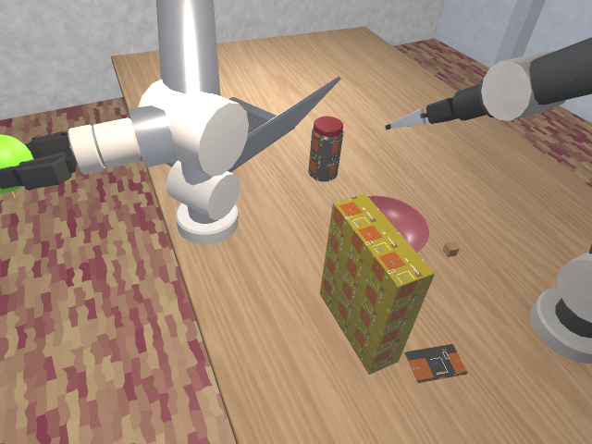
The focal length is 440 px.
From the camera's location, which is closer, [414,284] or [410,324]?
[414,284]

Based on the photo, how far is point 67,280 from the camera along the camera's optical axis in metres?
1.799

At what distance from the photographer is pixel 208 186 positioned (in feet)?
2.598

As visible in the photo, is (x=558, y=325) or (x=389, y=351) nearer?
(x=389, y=351)

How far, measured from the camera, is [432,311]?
0.786 meters

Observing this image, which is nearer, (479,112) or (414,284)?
(414,284)

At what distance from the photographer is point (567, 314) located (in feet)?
2.375

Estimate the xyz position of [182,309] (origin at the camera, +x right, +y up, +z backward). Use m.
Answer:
(-0.441, -0.340, -1.728)

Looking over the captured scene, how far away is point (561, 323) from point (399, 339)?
0.997ft

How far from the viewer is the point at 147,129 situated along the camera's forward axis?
0.511 meters

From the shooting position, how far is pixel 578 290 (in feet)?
2.212

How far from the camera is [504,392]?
68.3 centimetres

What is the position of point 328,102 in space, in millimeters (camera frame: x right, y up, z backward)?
(97, 355, -1315)

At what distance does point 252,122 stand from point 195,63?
0.659 meters

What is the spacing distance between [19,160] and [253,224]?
1.613 feet

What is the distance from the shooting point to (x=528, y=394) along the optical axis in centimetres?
68.2

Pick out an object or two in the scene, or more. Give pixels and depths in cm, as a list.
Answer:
- card (436,363): 71.2 cm
- jar (326,148): 96.7 cm
- box (372,281): 60.0 cm

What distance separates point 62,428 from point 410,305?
4.268 ft
